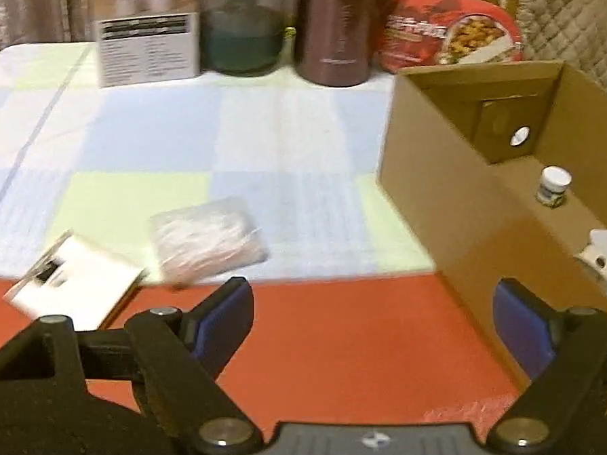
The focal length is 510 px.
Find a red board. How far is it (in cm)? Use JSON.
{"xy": [335, 335], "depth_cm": 36.3}
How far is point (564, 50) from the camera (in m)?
0.79
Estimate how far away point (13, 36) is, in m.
1.32
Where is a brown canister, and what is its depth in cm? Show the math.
Position in the image: (344, 3)
Endpoints: (300, 4), (382, 11)
Apparent span = √((382 - 300)² + (11 - 4)²) = 82 px
True span ≈ 10.7 cm
Depth = focal length × true span / apparent span = 510 × 10.7 / 82 = 66.5 cm
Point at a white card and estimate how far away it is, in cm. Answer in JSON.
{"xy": [72, 286], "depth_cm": 34.5}
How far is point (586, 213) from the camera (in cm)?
52.4
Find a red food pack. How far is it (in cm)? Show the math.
Position in the image: (449, 27)
Endpoints: (384, 31), (512, 17)
Apparent span = √((512 - 384)² + (31 - 17)²) = 129 px
True span ≈ 17.9 cm
Depth = focal length × true span / apparent span = 510 × 17.9 / 129 = 70.8 cm
